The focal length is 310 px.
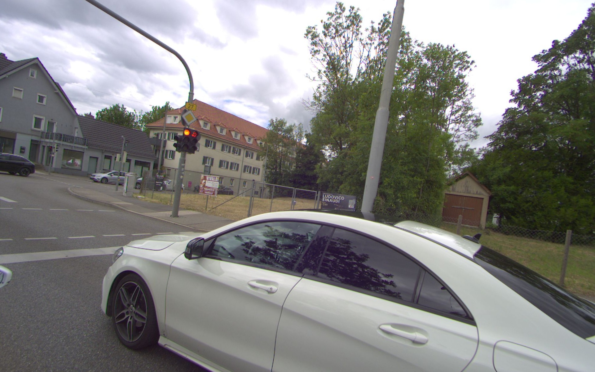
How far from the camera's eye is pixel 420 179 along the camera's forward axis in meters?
10.7

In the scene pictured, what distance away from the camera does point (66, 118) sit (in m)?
37.9

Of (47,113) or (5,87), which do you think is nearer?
(5,87)

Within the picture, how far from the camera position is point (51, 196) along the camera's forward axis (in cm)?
1332

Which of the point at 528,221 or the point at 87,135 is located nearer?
the point at 528,221

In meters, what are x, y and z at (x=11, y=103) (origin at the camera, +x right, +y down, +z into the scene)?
(-31.41, -9.60, 33.41)

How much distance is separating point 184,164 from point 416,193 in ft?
142

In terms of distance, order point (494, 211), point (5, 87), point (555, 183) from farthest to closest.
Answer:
point (5, 87)
point (494, 211)
point (555, 183)

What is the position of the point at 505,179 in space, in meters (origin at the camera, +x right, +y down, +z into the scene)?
(13.73, -0.97, 20.33)

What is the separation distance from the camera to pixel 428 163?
39.8 ft

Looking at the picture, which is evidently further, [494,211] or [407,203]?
[494,211]

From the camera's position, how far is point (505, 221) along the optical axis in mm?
20429

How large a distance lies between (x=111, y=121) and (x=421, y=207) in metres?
52.8

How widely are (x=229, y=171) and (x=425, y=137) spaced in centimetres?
4936

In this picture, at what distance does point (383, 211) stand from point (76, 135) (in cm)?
4315

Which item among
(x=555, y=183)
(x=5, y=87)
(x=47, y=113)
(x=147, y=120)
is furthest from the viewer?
(x=147, y=120)

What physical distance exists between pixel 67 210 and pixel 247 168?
52.6 m

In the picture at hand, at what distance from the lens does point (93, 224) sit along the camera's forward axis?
815 cm

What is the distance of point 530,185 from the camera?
64.5 ft

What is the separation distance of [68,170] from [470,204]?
1619 inches

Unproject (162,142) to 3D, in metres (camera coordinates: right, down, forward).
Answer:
(-19.84, -7.23, 44.53)

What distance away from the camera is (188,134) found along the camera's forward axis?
48466mm

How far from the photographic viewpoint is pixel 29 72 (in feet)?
113
